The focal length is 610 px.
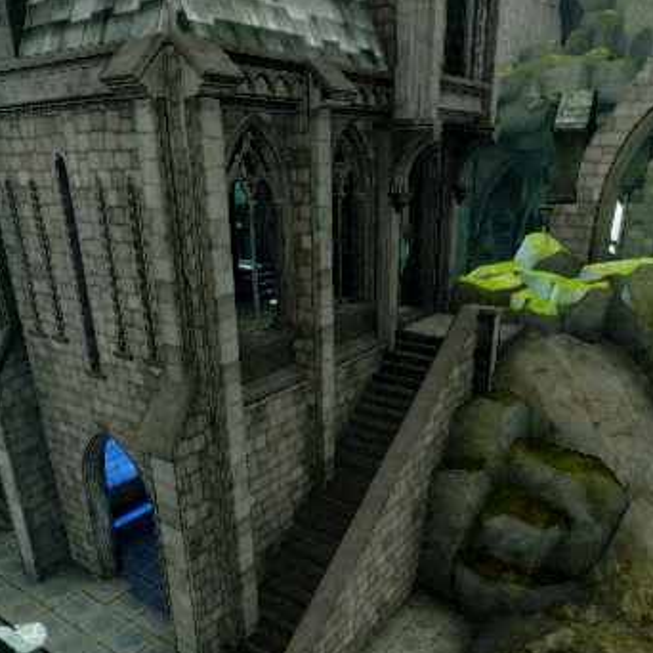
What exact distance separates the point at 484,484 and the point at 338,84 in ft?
31.7

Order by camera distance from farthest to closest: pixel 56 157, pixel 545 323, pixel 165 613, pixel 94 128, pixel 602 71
pixel 602 71 > pixel 545 323 > pixel 165 613 > pixel 56 157 > pixel 94 128

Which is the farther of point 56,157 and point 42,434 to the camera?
point 42,434

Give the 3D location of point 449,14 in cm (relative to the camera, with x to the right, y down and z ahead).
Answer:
(341, -841, 1852)

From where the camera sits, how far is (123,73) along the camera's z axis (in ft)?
32.9

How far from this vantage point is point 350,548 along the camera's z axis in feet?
42.1

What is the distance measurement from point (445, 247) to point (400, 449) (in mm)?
7975

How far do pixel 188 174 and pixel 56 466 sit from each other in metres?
10.0

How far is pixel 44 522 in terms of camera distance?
16524 millimetres

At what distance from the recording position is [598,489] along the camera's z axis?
48.3 ft

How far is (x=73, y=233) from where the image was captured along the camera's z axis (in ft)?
44.7

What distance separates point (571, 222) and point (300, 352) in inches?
499

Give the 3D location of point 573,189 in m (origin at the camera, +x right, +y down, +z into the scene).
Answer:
(8.40, -4.43, 21.75)

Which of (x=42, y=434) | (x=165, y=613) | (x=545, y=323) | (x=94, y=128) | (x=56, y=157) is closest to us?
(x=94, y=128)

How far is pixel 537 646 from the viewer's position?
1260 cm

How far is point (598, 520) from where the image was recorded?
1435 cm

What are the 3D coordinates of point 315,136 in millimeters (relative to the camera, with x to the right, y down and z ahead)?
(-212, -3729, 13212)

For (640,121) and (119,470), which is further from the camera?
(640,121)

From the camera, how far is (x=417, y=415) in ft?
48.0

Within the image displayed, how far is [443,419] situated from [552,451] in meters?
2.95

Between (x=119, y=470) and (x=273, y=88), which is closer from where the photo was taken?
(x=273, y=88)

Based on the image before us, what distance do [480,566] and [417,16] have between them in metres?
12.9

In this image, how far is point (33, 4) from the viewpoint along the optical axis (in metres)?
12.8
